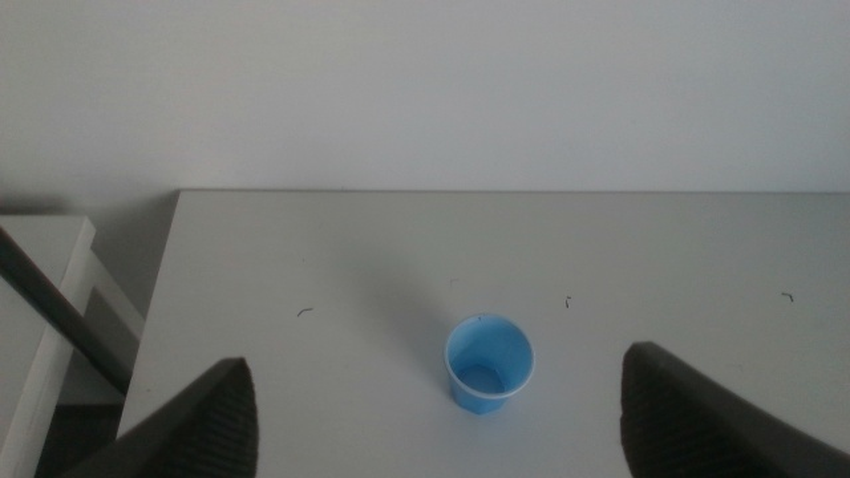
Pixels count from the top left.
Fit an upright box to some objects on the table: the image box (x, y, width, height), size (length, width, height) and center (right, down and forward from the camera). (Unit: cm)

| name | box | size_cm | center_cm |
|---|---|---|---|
| blue plastic cup | [445, 315, 89, 99] | [6.5, 6.4, 7.6] | [5.2, 11.2, 49.4] |

